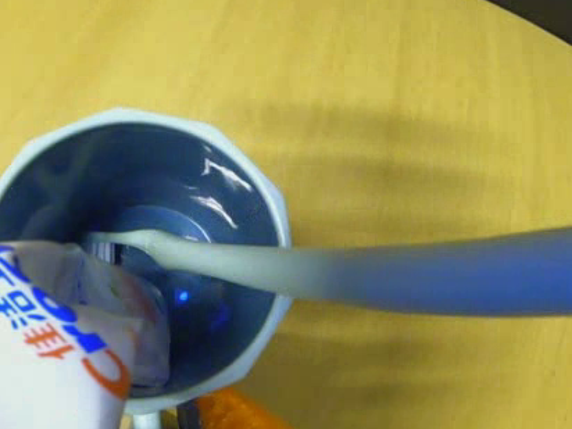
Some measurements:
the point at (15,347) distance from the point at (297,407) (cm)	19.8
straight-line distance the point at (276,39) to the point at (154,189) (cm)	20.0
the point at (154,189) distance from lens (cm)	13.6
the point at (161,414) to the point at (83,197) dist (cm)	7.5
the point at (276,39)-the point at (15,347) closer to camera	point at (15,347)
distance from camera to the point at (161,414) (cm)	9.1
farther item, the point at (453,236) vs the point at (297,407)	point at (453,236)
